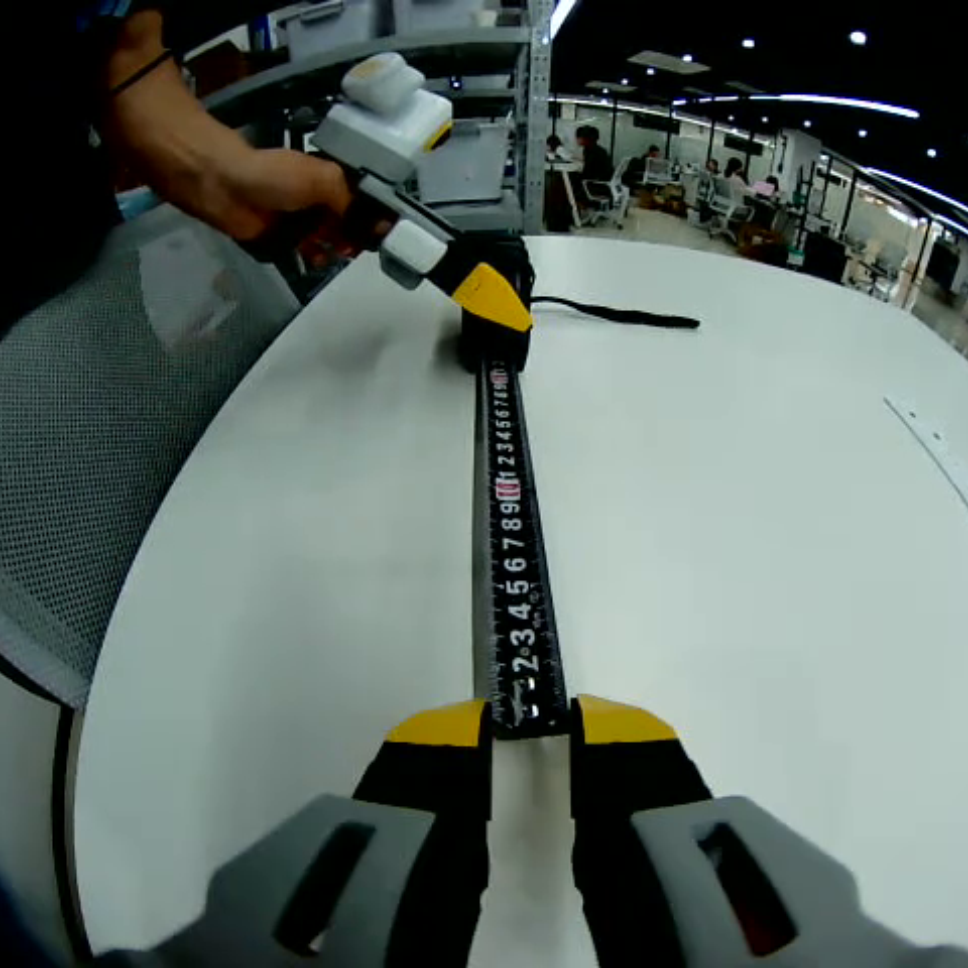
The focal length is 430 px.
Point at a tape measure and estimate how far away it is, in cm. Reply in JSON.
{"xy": [517, 636], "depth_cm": 13.2}
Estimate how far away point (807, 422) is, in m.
0.256
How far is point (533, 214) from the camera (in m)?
0.910
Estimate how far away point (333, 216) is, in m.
0.198
